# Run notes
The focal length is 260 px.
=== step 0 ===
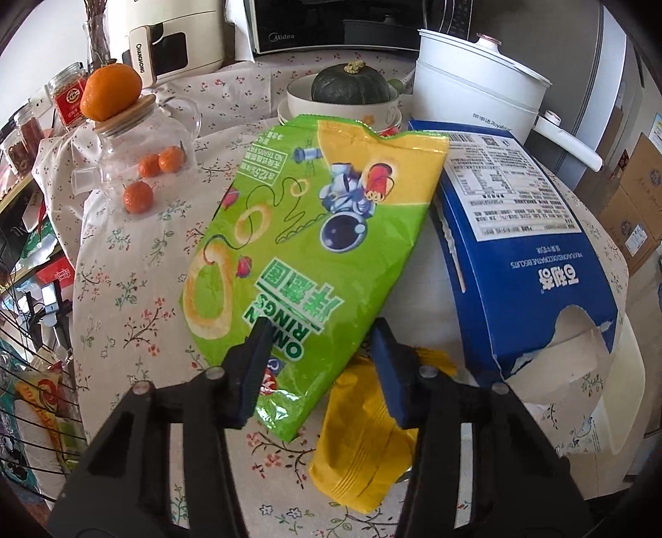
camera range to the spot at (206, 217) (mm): 250
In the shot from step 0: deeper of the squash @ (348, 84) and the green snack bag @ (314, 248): squash
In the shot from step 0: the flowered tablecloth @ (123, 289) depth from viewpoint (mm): 196
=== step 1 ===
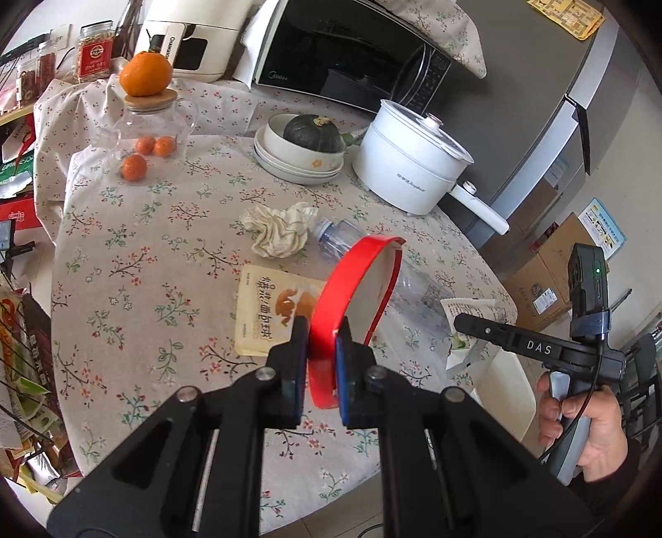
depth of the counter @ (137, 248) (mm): 241
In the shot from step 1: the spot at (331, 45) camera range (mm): 373
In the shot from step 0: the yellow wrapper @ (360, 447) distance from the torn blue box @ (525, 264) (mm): 107
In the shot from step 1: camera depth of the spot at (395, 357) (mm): 285
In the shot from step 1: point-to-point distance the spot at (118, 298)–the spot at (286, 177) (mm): 315
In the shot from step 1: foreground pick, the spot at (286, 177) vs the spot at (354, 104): spot at (286, 177)
